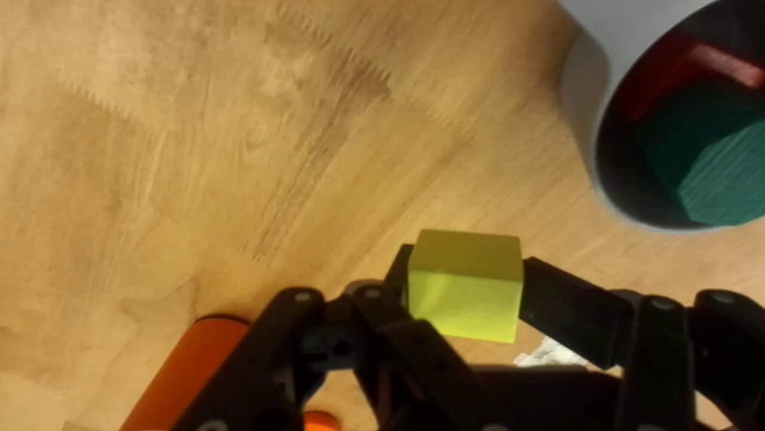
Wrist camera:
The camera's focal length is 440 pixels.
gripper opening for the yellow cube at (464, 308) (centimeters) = 3
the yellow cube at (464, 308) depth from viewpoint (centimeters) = 14
